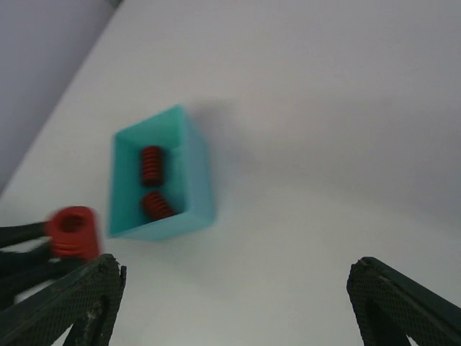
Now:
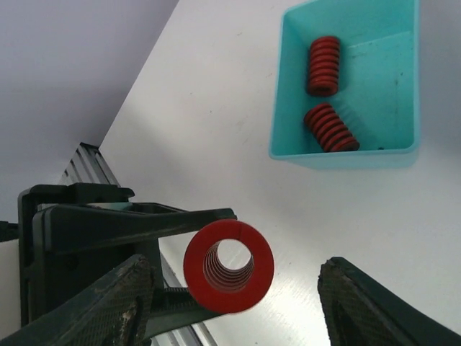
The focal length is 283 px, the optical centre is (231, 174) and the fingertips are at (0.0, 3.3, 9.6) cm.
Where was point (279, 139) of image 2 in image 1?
[117, 221]
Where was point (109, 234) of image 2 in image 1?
out of view
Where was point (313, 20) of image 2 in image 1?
[136, 137]
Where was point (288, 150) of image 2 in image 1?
[126, 228]
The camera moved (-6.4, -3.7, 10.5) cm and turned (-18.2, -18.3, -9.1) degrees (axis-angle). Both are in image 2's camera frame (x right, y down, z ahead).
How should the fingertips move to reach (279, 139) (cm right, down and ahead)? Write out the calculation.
Match in image 1: (117, 221)
Lens distortion: small
Corrected for the turn = (117, 221) rotated by (18.2, 18.3, 9.1) degrees = (214, 119)
Disparity in x = 214 - 279 = -65 px
Pixels from centre = 214 - 231 = -17 px
Depth = (focal length · move right - pixels from centre · move ahead) / disparity = (283 · (-6.4) - (-17) · 10.5) / (-65) = (-1811.2 - (-178.5)) / (-65) = -1632.7 / (-65) = 25.1 cm
Right of the camera = (x - centre x) · depth / focal length = (279 - 231) · 25.1 / 283 = 4.3 cm
Down from the camera = (y - centre y) · depth / focal length = (139 - 174) · 25.1 / 283 = -3.1 cm
From the fingertips = (right, down, depth) - fingertips = (4.3, -3.1, 25.1) - (0.0, 3.3, 9.6) = (4.3, -6.4, 15.5) cm
Between the fingers? no
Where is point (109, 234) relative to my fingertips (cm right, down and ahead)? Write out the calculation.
Match in image 1: out of view, so can't triangulate
Depth ≈ 12.5 cm
Right of the camera = (x - centre x) · depth / focal length = (109 - 231) · 12.5 / 283 = -5.4 cm
Down from the camera = (y - centre y) · depth / focal length = (234 - 174) · 12.5 / 283 = 2.7 cm
From the fingertips = (right, down, depth) - fingertips = (-5.4, 2.7, 12.5) - (0.0, 3.3, 9.6) = (-5.4, -0.6, 2.9) cm
Between the fingers? no
